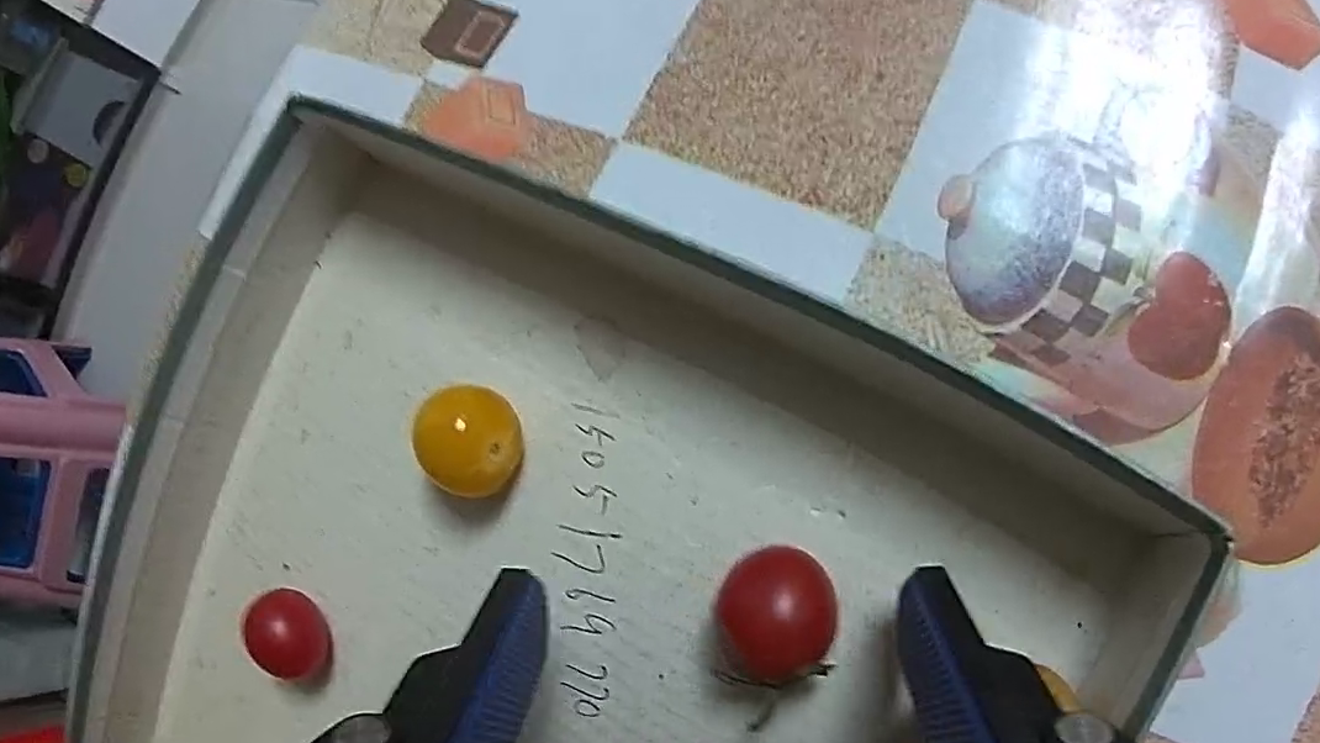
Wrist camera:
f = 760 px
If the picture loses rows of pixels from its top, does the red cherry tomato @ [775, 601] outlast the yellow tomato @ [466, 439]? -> yes
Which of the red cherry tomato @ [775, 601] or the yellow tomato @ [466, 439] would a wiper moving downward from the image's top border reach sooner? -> the yellow tomato
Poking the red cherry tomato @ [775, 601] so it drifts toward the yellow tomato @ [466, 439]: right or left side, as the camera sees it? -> right
